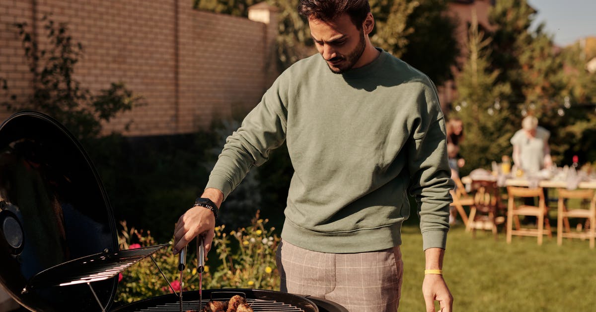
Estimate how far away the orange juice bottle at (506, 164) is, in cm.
993.8
